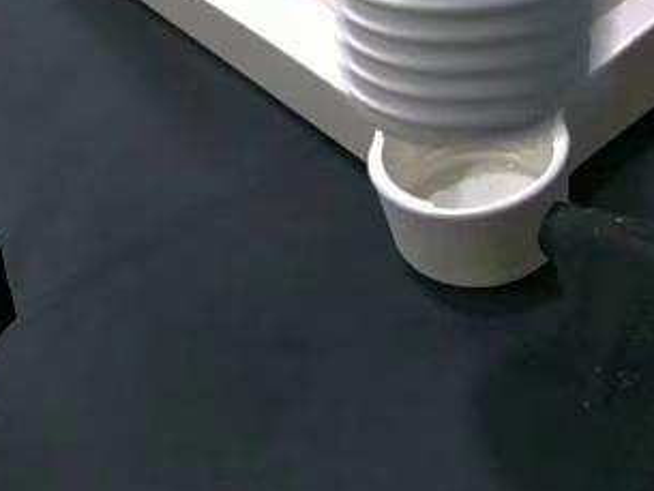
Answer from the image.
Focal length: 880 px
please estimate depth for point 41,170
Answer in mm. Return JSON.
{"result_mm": 359}
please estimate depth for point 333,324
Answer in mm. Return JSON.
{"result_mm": 269}
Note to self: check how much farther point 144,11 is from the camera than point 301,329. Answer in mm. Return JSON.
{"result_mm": 148}
